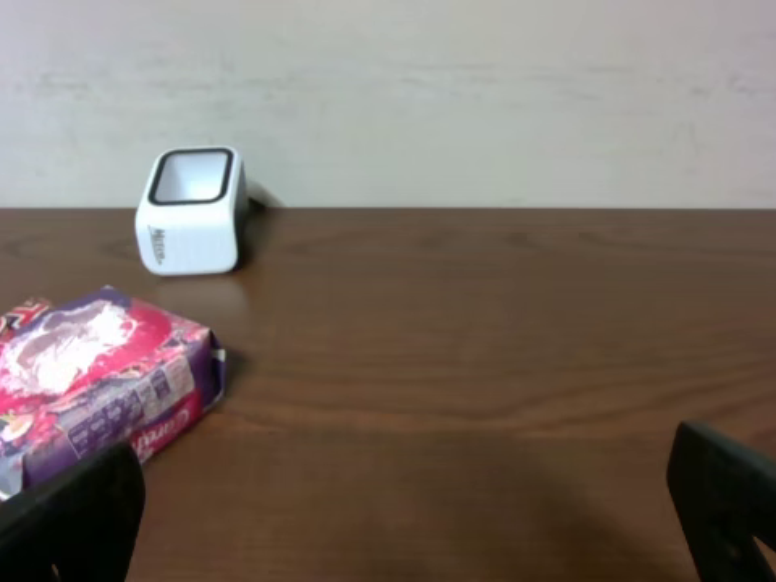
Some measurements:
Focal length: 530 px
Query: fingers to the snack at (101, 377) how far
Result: About 9.6 in
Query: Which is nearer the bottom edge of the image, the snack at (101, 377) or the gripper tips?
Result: The gripper tips
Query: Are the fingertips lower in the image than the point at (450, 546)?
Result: No
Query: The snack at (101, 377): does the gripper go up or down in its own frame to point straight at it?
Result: Down
